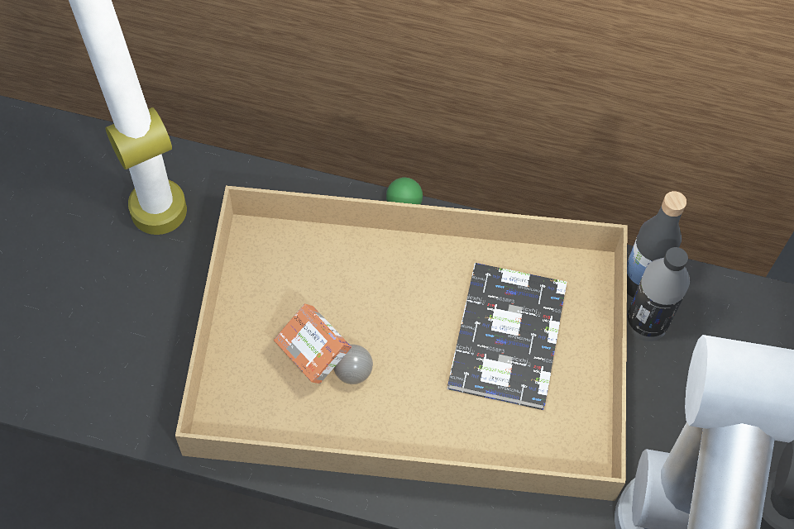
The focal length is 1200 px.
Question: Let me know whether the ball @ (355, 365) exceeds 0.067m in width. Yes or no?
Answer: No

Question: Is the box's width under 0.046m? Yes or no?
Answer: No

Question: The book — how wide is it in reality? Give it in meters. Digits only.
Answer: 0.14

